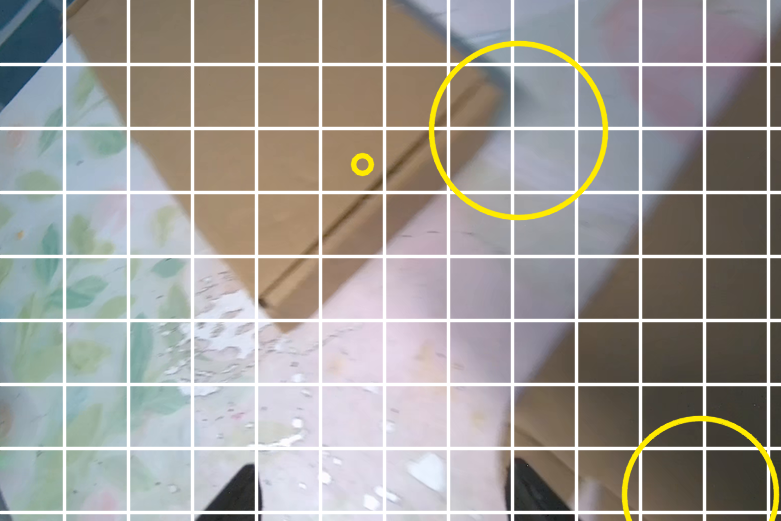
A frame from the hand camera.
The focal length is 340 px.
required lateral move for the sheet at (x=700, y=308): Right
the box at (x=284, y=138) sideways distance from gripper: Left 50 mm
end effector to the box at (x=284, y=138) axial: 145 mm
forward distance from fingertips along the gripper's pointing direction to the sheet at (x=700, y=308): 95 mm
